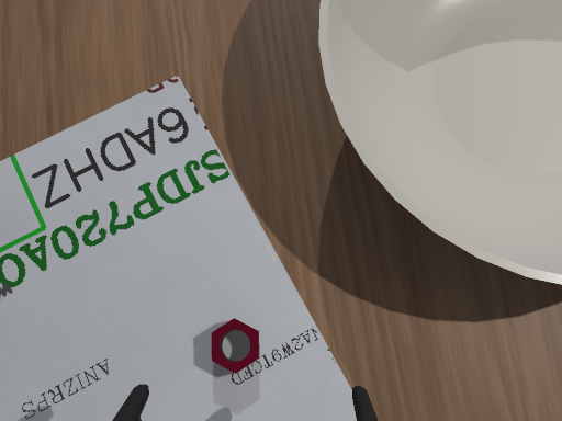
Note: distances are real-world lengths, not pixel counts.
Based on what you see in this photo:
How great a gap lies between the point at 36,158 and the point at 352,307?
13.7 cm

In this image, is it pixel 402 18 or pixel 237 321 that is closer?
pixel 237 321

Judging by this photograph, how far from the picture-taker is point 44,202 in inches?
7.91

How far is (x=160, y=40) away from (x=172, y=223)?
3.44 inches

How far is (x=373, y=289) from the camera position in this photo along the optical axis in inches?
7.98

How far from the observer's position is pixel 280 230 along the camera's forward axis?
209mm

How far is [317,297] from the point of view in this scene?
0.20m

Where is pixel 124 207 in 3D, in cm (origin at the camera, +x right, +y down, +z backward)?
(-6.0, -0.1, -20.0)

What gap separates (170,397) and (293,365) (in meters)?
0.04

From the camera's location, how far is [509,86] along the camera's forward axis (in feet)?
0.72

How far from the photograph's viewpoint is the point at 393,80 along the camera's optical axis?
21.4cm

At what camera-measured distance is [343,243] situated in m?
0.21

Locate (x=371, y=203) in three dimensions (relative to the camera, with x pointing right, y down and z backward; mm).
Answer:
(37, -3, -211)

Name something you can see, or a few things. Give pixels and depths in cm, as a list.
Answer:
- bowl (458, 116): 21.6 cm
- book (147, 280): 19.3 cm
- nut (218, 349): 17.8 cm

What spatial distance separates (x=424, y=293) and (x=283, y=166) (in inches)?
2.97

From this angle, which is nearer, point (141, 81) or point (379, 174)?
point (379, 174)

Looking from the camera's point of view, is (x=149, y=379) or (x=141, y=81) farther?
(x=141, y=81)

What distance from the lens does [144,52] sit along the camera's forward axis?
9.03 inches
